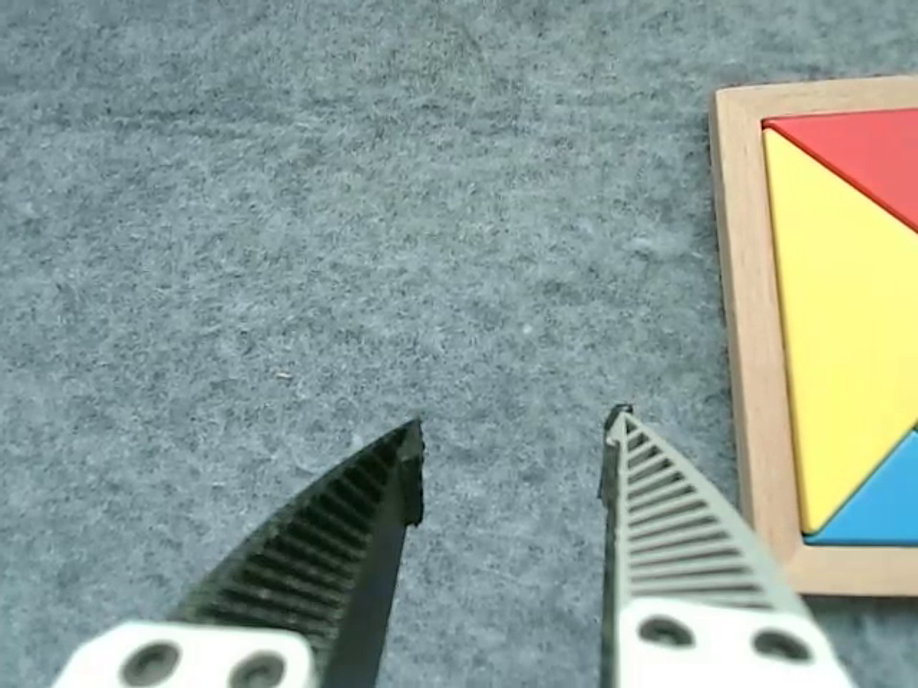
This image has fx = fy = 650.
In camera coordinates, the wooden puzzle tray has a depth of 0.158 meters.
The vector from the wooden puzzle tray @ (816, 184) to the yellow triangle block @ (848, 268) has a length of 0.022 meters.
